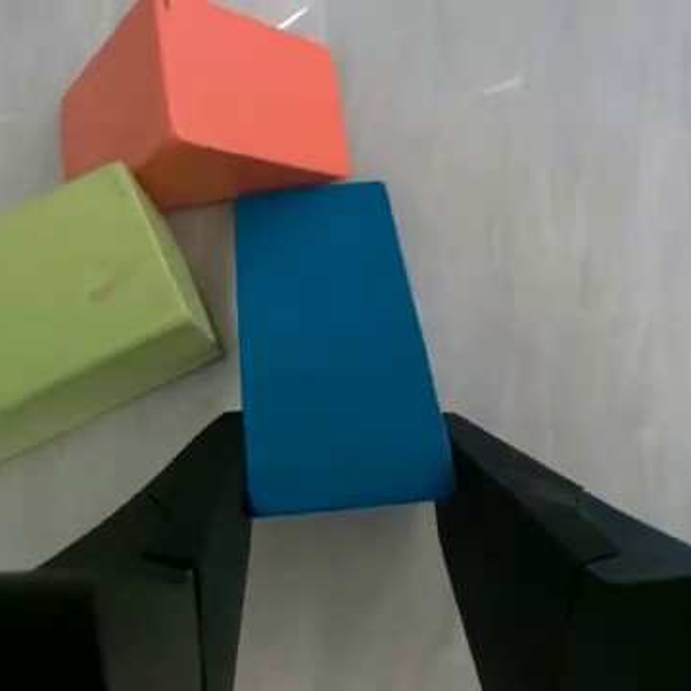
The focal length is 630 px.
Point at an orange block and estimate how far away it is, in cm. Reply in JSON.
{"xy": [204, 98], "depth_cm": 10.7}
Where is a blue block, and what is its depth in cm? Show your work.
Position in the image: (344, 423)
Endpoints: (242, 357), (420, 339)
Span in pixels = sqrt((420 - 242)**2 + (357 - 339)**2) = 179 px
Actual span ~ 2.9 cm
Distance from the camera = focal length * actual span / span in pixels = 630 * 2.9 / 179 = 10.2 cm
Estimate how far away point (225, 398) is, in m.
0.12
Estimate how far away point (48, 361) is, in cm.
9.7
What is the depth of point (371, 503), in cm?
9.1
